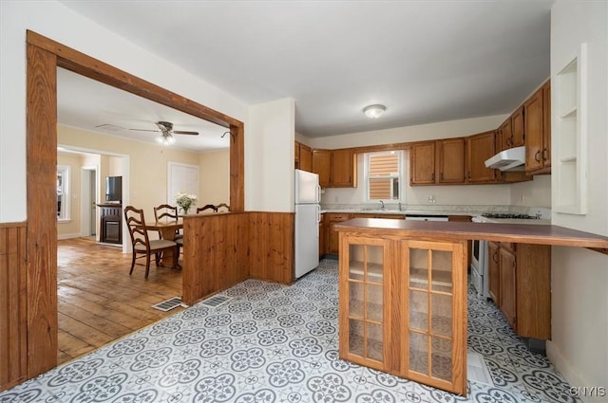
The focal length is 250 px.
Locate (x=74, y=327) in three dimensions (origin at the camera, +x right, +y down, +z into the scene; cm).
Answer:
(-208, 114, 224)

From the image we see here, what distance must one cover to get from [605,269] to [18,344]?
11.0ft

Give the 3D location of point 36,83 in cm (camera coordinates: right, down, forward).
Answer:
(-172, -76, 159)

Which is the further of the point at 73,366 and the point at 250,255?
the point at 250,255

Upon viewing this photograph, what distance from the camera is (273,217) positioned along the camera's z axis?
3473 mm

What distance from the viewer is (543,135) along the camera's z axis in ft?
7.03

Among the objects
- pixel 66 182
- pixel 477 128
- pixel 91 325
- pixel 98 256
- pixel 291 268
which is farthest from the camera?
pixel 66 182

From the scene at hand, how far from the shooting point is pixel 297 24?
194 cm

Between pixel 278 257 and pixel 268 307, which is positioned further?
pixel 278 257

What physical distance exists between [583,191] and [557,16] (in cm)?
127

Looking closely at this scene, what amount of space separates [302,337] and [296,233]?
1544mm

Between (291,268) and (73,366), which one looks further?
(291,268)

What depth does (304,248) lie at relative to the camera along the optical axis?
364cm

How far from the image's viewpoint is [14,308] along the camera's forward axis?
1512 millimetres

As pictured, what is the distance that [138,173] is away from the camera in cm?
547

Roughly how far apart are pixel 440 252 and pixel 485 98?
3.05 metres

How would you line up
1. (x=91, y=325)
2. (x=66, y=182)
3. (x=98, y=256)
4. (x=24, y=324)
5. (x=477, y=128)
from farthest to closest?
(x=66, y=182) → (x=98, y=256) → (x=477, y=128) → (x=91, y=325) → (x=24, y=324)

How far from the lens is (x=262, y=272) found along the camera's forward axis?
3.54 m

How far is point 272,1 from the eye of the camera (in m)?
1.72

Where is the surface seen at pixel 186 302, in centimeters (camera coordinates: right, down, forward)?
(-129, 111, 271)

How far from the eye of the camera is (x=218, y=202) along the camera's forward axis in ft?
22.4

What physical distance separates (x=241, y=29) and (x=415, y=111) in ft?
9.55

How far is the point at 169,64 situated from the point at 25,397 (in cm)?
276
